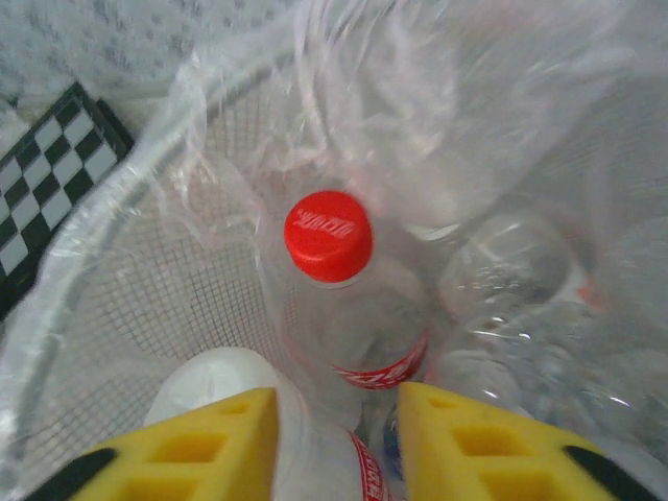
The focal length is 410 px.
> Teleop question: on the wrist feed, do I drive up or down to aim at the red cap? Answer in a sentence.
Aiming the end effector at the red cap requires, in the camera image, a move up.
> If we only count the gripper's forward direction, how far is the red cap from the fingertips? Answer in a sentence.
The fingertips would draw even with the red cap after a forward move of 5.5 centimeters.
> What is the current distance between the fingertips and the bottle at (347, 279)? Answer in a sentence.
The bottle at (347, 279) sits 5.6 centimeters from the gripper's fingertips.
